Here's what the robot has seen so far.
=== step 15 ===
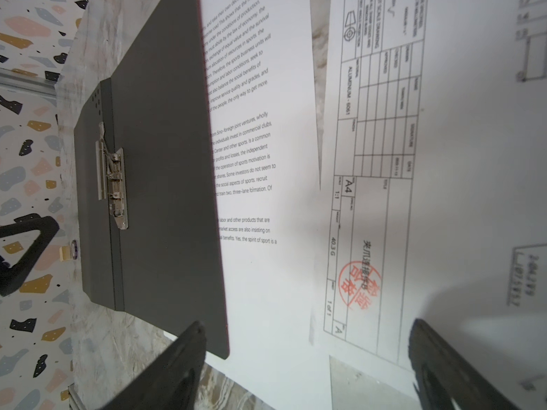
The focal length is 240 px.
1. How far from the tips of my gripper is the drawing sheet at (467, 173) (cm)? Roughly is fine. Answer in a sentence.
The fingertips are 8 cm from the drawing sheet at (467, 173).
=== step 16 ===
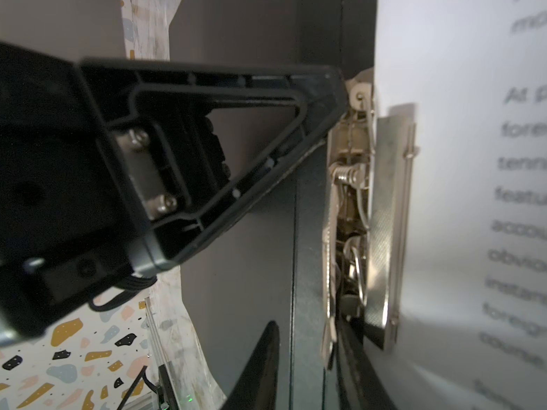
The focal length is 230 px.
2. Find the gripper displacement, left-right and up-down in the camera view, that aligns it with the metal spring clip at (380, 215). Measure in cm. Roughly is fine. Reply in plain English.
2 cm to the right and 5 cm up in the gripper's frame.
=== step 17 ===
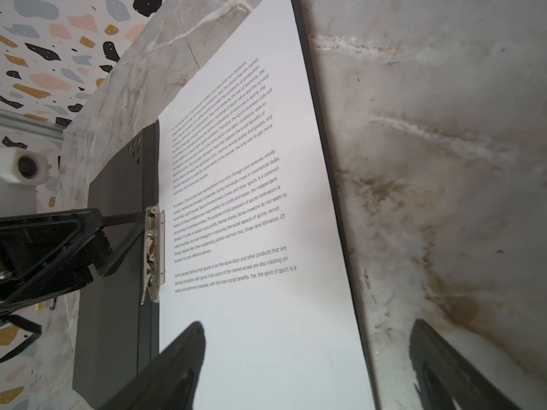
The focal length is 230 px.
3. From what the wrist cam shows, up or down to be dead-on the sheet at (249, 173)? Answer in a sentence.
Shift up, then it points at the sheet at (249, 173).
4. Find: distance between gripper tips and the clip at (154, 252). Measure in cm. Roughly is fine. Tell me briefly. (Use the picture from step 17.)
Looks like 22 cm.
